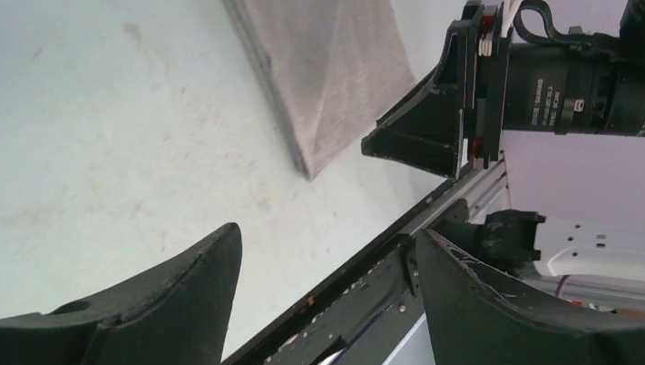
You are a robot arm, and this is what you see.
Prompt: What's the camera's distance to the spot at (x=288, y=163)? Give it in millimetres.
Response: Approx. 383 millimetres

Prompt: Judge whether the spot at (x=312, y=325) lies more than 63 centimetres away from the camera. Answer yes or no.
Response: No

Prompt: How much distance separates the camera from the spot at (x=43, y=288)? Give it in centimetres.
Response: Approx. 24.0 centimetres

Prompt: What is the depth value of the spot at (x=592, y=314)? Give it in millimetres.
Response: Approx. 66 millimetres

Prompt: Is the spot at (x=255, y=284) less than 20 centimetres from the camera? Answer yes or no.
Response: No

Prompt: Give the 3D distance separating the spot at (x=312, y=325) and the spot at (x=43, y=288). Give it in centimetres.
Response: Approx. 24.1 centimetres

